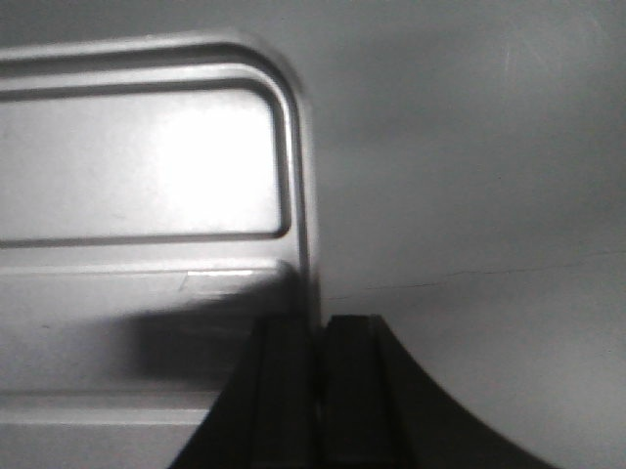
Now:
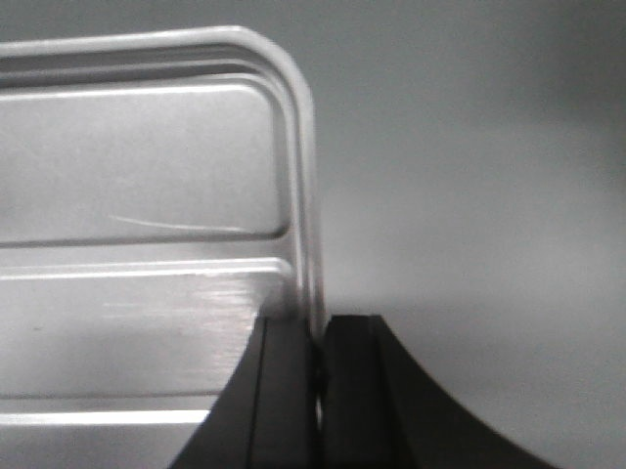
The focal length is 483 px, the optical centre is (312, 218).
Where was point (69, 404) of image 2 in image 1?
[95, 402]
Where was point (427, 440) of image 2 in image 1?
on the gripper
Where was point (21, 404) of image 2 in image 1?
[48, 401]
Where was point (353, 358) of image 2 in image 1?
on the gripper
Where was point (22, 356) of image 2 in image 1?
[51, 355]
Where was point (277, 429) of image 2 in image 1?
on the gripper
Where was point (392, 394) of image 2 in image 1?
on the gripper
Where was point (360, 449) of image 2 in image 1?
on the gripper
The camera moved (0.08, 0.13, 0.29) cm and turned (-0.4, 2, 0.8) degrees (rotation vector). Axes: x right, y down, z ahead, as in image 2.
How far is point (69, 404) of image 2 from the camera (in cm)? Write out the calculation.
Match in image 1: (95, 402)
Lens distortion: small
Without the rotation = (95, 402) rotated by (0.4, -2, -0.8) degrees = (78, 404)
Parallax in x = 78 − 69 = 9 px, too small to triangulate
Depth by eye ≈ 13.2 cm
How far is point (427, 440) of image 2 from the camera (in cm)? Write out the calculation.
Match in image 1: it moves with the camera, so can't triangulate
Depth by eye ≈ 6.7 cm
